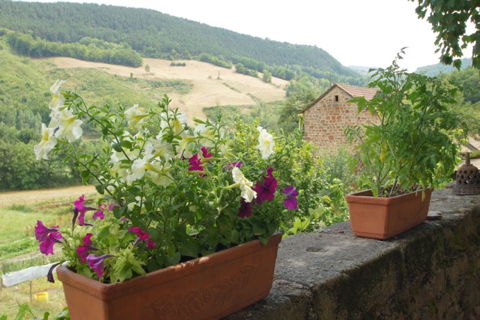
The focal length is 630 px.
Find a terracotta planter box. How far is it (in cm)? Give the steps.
Pixel: (386, 213)
Endpoints: (350, 217), (427, 209)
Apparent size = √((427 - 350)² + (217 - 209)²) = 77 px
Real size ≈ 33.0 cm
Depth = focal length × real size / apparent size = 630 × 33.0 / 77 = 270.0 cm
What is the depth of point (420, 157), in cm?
264.1
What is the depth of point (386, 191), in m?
2.696
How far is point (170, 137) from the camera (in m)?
2.432
